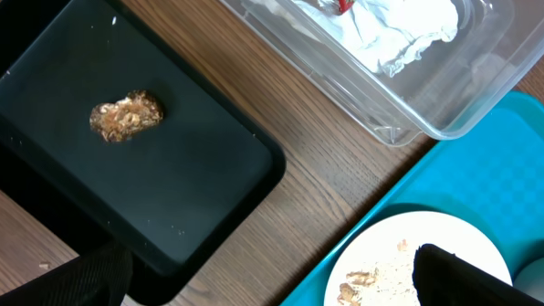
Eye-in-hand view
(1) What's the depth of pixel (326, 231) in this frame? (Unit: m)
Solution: Estimated at 0.305 m.
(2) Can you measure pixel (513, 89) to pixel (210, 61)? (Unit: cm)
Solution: Close to 31.7 cm.
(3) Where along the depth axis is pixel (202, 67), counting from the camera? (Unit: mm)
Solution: Somewhere near 294 mm.
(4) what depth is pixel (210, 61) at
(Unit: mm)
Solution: 294 mm.
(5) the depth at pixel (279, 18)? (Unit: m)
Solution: It's 0.247 m away.
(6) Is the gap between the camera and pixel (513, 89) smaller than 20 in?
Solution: yes
